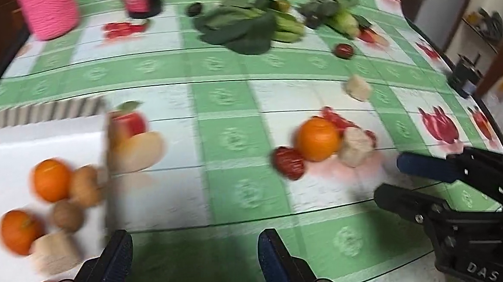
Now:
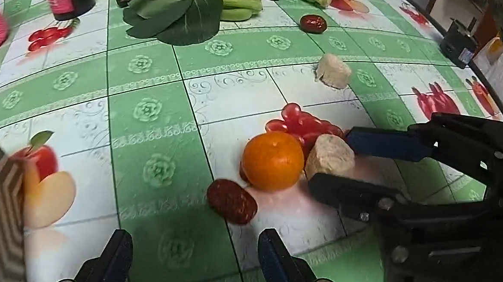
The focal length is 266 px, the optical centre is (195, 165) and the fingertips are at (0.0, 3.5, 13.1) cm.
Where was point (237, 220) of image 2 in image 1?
[292, 176]
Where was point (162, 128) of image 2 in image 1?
[234, 110]
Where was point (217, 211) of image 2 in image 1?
[279, 168]
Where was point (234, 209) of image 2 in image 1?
[290, 168]
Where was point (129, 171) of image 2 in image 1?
[210, 137]
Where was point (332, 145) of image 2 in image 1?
[357, 134]
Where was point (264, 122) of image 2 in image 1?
[308, 116]
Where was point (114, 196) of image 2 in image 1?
[198, 153]
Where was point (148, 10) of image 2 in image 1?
[218, 23]
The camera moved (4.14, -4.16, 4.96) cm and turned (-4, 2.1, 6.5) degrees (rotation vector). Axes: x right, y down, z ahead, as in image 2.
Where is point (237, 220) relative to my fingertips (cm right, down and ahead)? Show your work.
Match in image 1: (292, 176)
Lens distortion: small
Corrected for the turn = (292, 176) rotated by (4, -2.1, -6.5) degrees = (281, 147)
Shift in y = 147 - 220 = -73 px
Pixels from centre = 147 - 165 = -18 px
Depth = (focal length × move down - pixels from centre × move ahead) / shift = (266 × (-4.16) - (-18) × 4.96) / (-73) = (-1106.56 - (-89.28)) / (-73) = -1017.28 / (-73) = 13.9 cm
Right of the camera = (x - centre x) × depth / focal length = (237 - 195) × 13.9 / 266 = 2.2 cm
Down from the camera = (y - centre y) × depth / focal length = (220 - 165) × 13.9 / 266 = 2.9 cm
Offset = (right, down, depth) - fingertips = (2.2, 2.9, 13.9) - (0.0, 3.5, 13.1) = (2.2, -0.6, 0.8) cm
Would the fingertips close on that exact spot? maybe
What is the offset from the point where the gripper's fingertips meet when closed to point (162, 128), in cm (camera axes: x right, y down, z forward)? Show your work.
Match in image 1: (234, 110)
Lens distortion: small
Corrected for the turn = (234, 110) rotated by (4, -2.1, -6.5) degrees = (217, 87)
Shift in x = 217 - 162 = 55 px
Pixels from centre = 217 - 195 = 22 px
Depth = (focal length × move right - pixels from centre × move ahead) / shift = (266 × 4.14 - 22 × 4.96) / 55 = (1101.24 - 109.12) / 55 = 992.12 / 55 = 18.0 cm
Right of the camera = (x - centre x) × depth / focal length = (162 - 195) × 18.0 / 266 = -2.2 cm
Down from the camera = (y - centre y) × depth / focal length = (128 - 165) × 18.0 / 266 = -2.5 cm
Offset = (right, down, depth) - fingertips = (-2.2, -2.5, 18.0) - (0.0, 3.5, 13.1) = (-2.2, -6.0, 4.9) cm
Would the fingertips close on that exact spot? no
